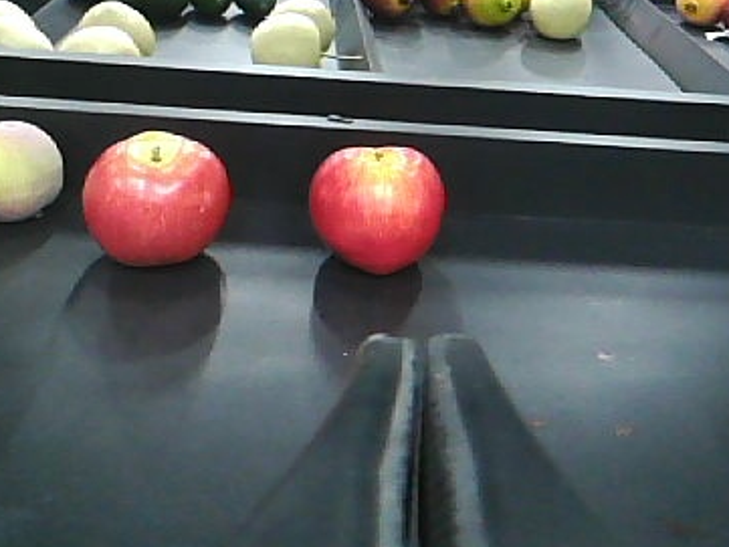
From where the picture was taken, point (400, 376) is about 10.5 centimetres away.
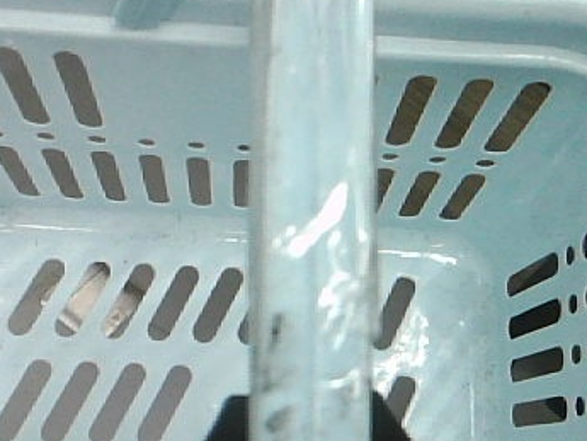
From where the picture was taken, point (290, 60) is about 10.1 centimetres away.
